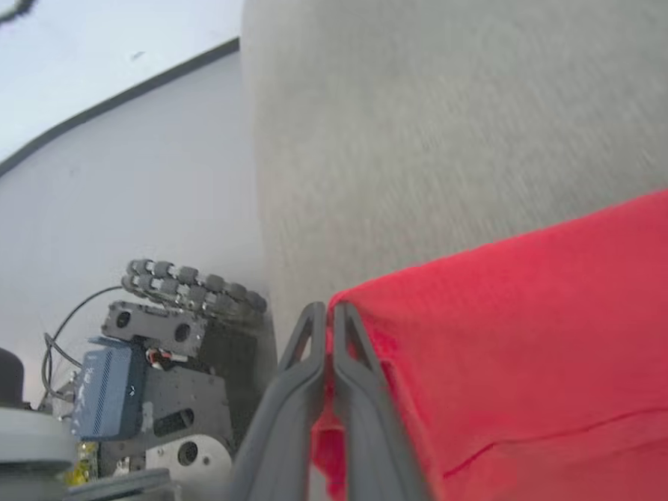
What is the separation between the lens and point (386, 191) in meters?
0.22

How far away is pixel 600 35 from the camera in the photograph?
206mm

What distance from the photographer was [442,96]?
0.779ft

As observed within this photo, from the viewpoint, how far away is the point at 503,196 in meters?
0.19

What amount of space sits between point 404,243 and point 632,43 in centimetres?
15.6

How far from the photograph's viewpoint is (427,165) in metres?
0.22

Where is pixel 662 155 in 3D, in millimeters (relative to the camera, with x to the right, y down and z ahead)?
(145, -42, 164)

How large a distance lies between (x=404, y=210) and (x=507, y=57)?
113 mm

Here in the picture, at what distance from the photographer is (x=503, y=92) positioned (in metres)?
0.22

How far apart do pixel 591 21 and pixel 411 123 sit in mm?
111

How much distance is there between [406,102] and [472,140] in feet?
0.18

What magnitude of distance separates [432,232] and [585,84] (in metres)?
0.11

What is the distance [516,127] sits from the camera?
0.20m

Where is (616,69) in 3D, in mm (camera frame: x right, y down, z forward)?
(144, -92, 193)

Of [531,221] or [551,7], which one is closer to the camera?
[531,221]

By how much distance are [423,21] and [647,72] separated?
0.491 feet

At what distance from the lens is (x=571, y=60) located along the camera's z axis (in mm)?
207

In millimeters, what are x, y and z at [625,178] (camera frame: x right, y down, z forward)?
(131, -32, 167)

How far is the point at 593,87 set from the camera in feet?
0.64
